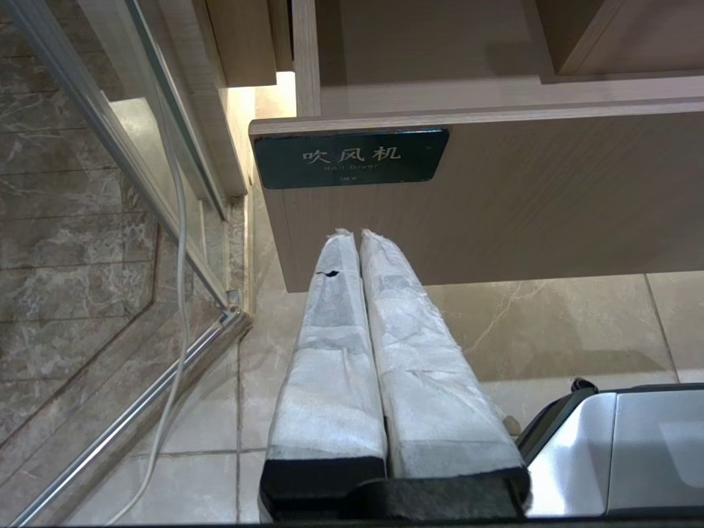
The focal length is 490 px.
At what distance from the camera does the marble floor near (583, 324) appear, in mm? No need to be exact. Reply in plain English.
Roughly 701 mm from the viewpoint.
Depth estimate for the surface at (197, 161), please. Answer in mm. No need to be exact. Reply in plain English.
Its depth is about 538 mm.
Which has the larger depth value, the chrome rail near (135, 414) or the surface at (616, 342)? Reply in plain English.
the surface at (616, 342)
